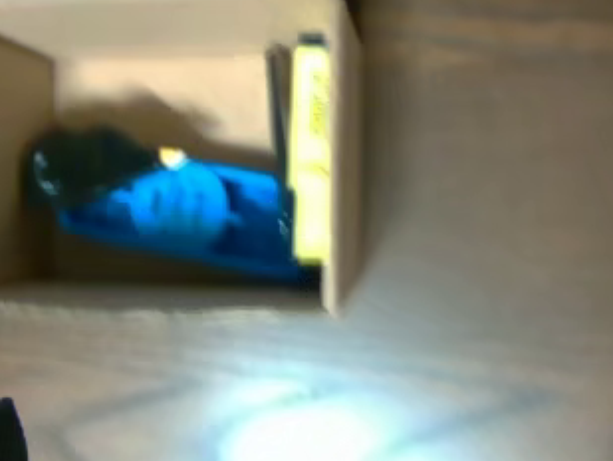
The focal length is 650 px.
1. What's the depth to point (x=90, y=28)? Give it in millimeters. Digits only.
323
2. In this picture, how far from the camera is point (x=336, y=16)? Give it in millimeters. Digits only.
259
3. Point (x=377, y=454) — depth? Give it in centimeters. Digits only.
36.3
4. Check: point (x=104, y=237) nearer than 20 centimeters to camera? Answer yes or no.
no
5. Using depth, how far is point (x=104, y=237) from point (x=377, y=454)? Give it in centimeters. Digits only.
19.4
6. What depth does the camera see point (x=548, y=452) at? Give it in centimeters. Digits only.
34.6
